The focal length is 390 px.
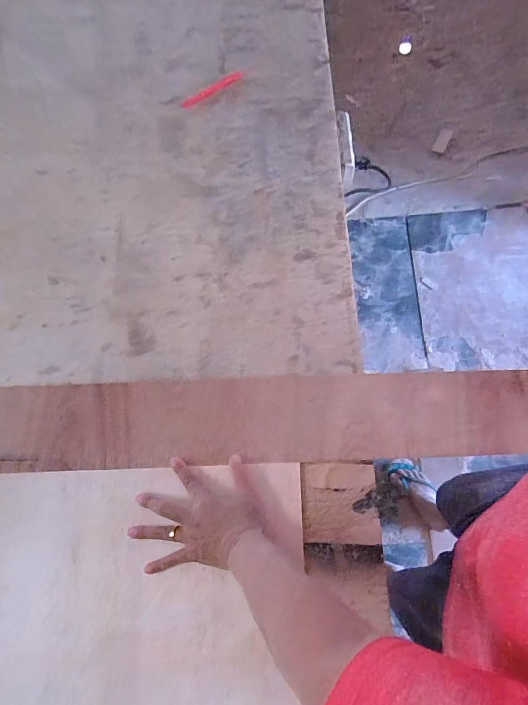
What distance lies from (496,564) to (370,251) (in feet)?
4.960

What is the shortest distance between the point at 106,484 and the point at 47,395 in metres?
0.179

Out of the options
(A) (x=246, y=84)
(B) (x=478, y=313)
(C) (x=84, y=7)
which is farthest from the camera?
(B) (x=478, y=313)

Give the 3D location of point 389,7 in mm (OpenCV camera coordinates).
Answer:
(632, -1621, 2229)

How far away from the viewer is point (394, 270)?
161.8 centimetres

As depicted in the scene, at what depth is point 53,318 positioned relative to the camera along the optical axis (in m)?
0.715

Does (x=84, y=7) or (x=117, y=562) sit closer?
(x=117, y=562)

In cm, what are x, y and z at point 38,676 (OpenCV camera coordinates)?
(-31.3, 45.0, 48.3)

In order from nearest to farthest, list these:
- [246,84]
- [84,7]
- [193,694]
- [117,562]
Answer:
[193,694] → [117,562] → [246,84] → [84,7]

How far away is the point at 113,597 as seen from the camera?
1.707 ft

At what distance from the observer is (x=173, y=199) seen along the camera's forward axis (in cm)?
80.3

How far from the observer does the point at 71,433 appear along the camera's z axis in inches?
24.09

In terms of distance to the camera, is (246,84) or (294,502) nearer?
(294,502)

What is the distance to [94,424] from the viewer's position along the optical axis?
61.7 cm

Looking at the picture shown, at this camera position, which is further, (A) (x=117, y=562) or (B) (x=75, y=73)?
(B) (x=75, y=73)

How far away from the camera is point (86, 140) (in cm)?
88.9

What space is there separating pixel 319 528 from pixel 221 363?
0.305 m

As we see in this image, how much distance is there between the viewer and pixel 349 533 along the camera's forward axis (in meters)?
0.513

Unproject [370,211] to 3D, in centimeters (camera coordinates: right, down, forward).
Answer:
(45.2, -54.9, 172.5)

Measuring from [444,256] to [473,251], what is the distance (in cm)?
11.6

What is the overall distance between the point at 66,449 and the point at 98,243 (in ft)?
1.226

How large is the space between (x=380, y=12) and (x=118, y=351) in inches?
95.78

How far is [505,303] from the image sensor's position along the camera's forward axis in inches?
59.22
